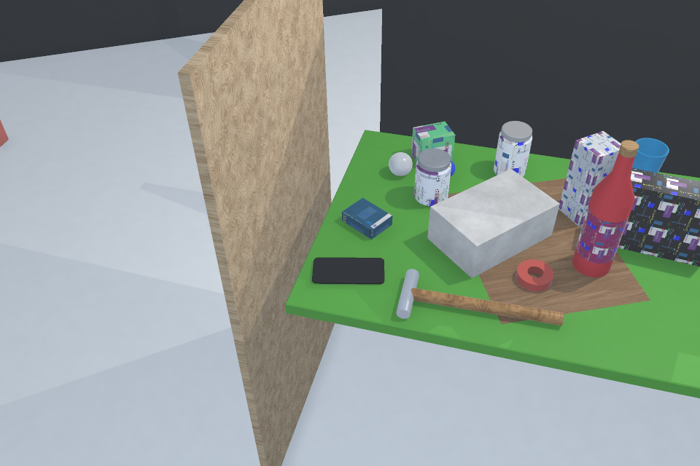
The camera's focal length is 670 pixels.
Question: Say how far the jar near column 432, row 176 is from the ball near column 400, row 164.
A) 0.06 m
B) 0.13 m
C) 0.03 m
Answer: B

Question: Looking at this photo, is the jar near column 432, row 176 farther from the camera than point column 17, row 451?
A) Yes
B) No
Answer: B

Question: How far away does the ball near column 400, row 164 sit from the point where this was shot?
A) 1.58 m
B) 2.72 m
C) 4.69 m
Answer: A

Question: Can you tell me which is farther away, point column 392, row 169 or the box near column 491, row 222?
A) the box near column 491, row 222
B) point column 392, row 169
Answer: B

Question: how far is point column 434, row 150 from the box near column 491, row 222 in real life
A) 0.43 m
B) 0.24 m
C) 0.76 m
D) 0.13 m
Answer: B

